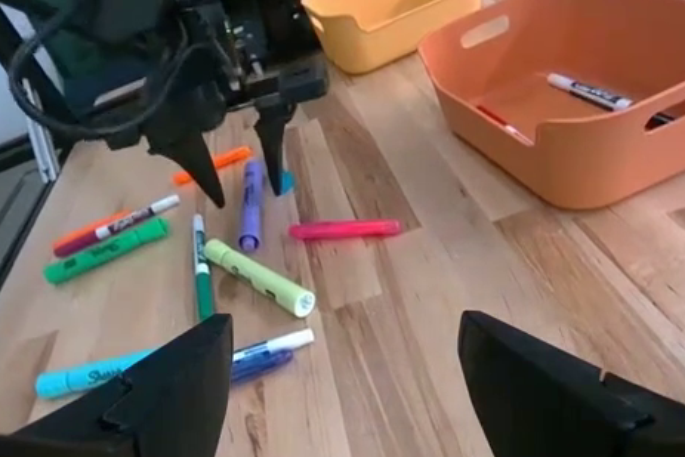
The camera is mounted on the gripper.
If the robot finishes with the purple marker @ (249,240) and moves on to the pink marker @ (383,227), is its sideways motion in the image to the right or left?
right

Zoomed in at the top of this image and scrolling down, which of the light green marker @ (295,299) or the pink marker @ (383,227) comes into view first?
the pink marker

